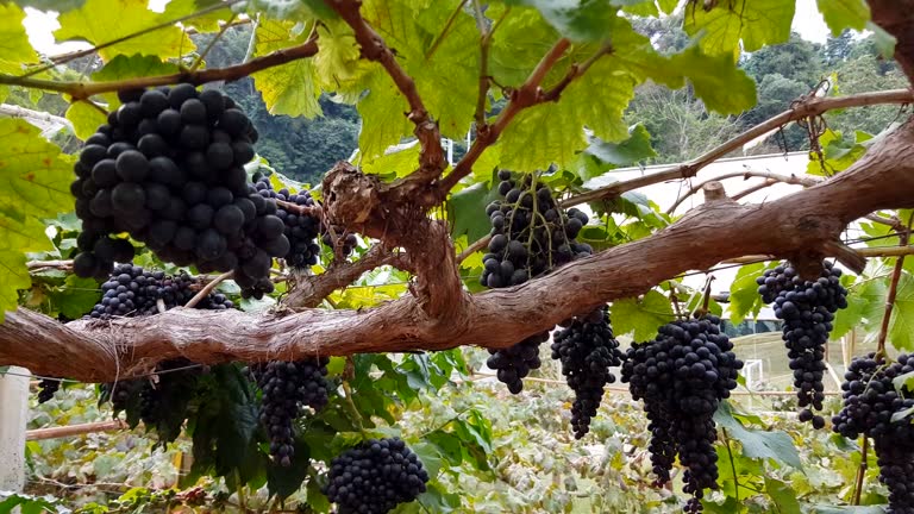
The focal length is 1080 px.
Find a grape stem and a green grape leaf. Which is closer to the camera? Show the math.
Grape stem: pixel (893, 290), depth ≈ 118.5 cm
Green grape leaf: pixel (287, 76), depth ≈ 95.3 cm
Compare the depths: 95.3 < 118.5
Closer to the camera: green grape leaf
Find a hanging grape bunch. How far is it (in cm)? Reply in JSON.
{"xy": [527, 258], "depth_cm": 100.2}
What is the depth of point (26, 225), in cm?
80.1
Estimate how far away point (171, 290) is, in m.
1.219
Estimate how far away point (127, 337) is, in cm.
106.6
